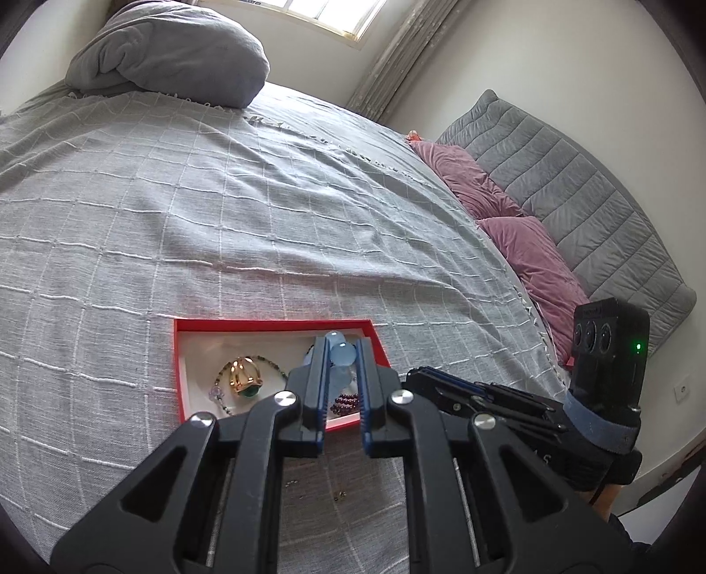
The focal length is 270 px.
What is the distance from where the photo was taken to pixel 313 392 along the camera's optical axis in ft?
0.272

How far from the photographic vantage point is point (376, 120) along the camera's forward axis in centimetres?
218.8

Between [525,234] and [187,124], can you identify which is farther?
[525,234]

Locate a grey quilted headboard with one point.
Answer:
[573,186]

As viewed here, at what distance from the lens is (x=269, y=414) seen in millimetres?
70

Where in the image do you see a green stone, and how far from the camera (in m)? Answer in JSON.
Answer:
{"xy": [251, 390], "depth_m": 0.170}

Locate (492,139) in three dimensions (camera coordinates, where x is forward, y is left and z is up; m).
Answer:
(1.277, -0.893, 0.816)

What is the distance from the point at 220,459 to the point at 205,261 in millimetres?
247

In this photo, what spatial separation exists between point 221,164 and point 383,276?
0.330 m

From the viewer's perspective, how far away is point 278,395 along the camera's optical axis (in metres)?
0.079

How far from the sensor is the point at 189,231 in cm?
28.0

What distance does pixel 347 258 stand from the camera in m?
0.399

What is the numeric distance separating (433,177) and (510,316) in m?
0.756

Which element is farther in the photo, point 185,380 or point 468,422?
point 185,380

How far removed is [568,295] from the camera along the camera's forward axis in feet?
2.227

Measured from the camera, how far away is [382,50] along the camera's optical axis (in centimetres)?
175.9

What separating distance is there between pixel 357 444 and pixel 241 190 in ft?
1.207

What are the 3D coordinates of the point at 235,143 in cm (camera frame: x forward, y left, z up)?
(45.8, 20.8, 26.4)

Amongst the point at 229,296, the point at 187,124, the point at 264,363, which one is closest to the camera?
the point at 264,363
